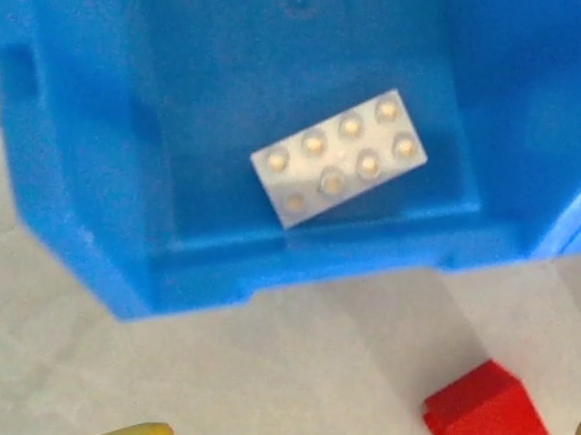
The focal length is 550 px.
Which direction, right or left, would a robot push the red lego seen at (x=484, y=424) to get it to the white lego seen at (x=366, y=145)?
Left.
in the photo, does the white lego seen at (x=366, y=145) have to go down or up to get to the red lego seen at (x=484, y=424)?
Down.
Is the white lego seen at (x=366, y=145) too wide for the jaws at an opening of 0.013 m?
Yep.
